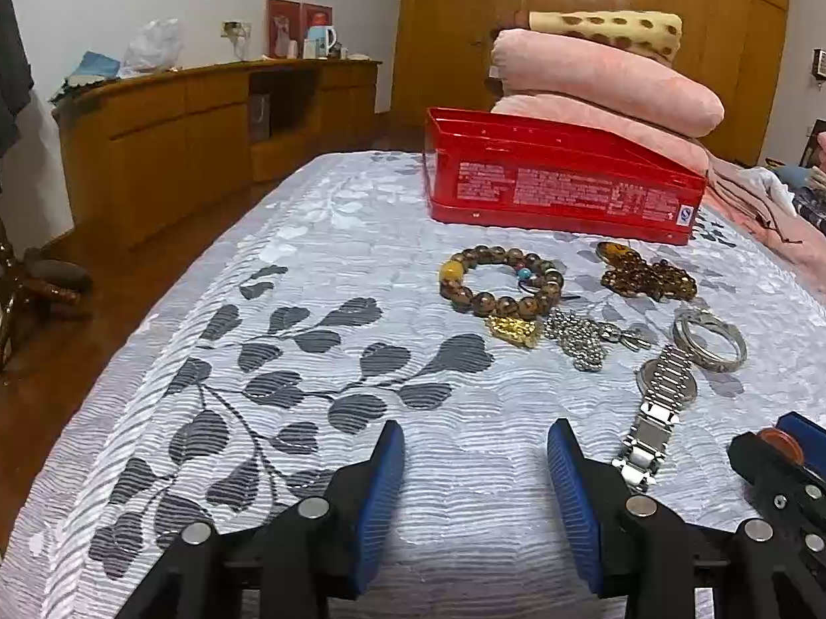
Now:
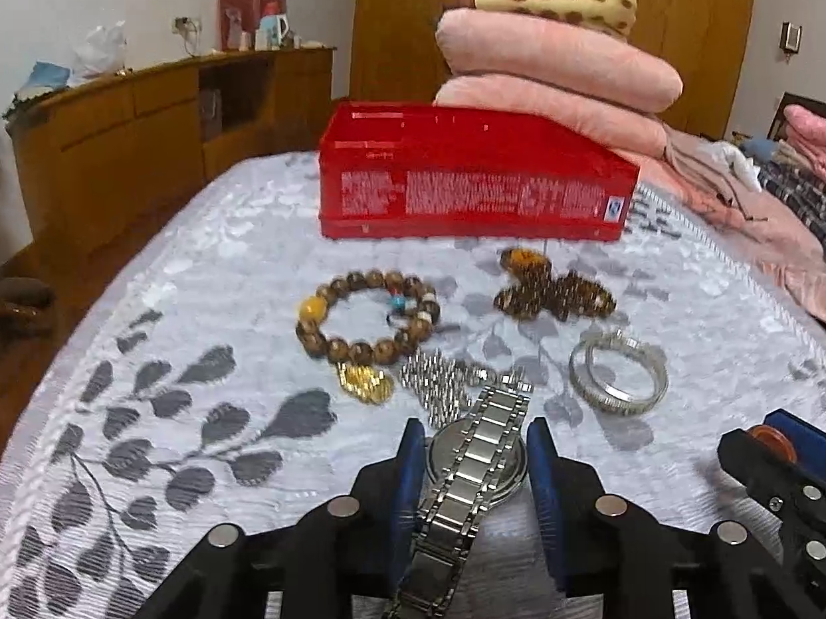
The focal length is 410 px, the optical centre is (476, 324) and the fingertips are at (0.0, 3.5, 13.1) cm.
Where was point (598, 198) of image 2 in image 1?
[672, 204]
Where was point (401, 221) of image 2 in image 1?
[507, 212]
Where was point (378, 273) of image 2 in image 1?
[501, 250]
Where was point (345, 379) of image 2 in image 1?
[496, 326]
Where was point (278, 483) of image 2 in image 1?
[453, 407]
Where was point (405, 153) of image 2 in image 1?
[517, 149]
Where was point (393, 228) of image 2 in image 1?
[500, 217]
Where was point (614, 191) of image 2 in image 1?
[685, 200]
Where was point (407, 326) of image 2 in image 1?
[540, 291]
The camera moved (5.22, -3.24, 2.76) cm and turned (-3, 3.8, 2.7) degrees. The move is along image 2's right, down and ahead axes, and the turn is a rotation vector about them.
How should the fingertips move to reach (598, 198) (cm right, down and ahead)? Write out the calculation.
In image 1: (672, 204)
Lens distortion: too large to triangulate
Depth by eye ≈ 29.9 cm
Right of the camera ≈ 9.5 cm
Down from the camera ≈ -9.8 cm
Offset = (right, down, depth) - fingertips = (9.5, -9.8, 29.9) - (0.0, 3.5, 13.1) = (9.5, -13.3, 16.8) cm
Between the fingers? no
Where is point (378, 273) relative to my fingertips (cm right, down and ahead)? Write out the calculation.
In image 1: (501, 250)
Lens distortion: small
Without the rotation = (501, 250) rotated by (3, -3.8, -2.7) degrees = (470, 227)
Parallax in x = 470 - 378 = 92 px
Pixels from centre = 470 - 476 = -6 px
Depth = (focal length × move right - pixels from centre × move ahead) / parallax = (410 × 5.22 - (-6) × 2.76) / 92 = (2140.2 - (-16.56)) / 92 = 2156.76 / 92 = 23.4 cm
Right of the camera = (x - centre x) × depth / focal length = (378 - 476) × 23.4 / 410 = -5.6 cm
Down from the camera = (y - centre y) × depth / focal length = (273 - 324) × 23.4 / 410 = -2.9 cm
Offset = (right, down, depth) - fingertips = (-5.6, -2.9, 23.4) - (0.0, 3.5, 13.1) = (-5.6, -6.4, 10.3) cm
Between the fingers? no
